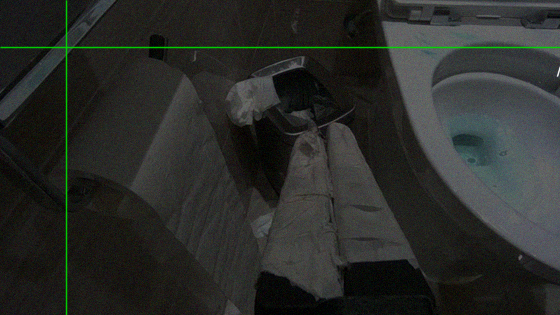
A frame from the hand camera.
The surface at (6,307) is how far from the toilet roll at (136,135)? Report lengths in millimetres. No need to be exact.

Approx. 153 millimeters

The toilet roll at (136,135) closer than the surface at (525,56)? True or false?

True

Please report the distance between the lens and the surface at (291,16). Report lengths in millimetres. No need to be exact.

Approx. 998 millimeters

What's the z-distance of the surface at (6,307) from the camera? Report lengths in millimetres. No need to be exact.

Approx. 233 millimeters

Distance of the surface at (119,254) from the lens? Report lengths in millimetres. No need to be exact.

Approx. 350 millimeters

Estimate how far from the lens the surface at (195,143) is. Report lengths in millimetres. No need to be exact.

Approx. 268 millimeters

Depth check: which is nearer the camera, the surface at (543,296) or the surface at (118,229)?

The surface at (118,229)

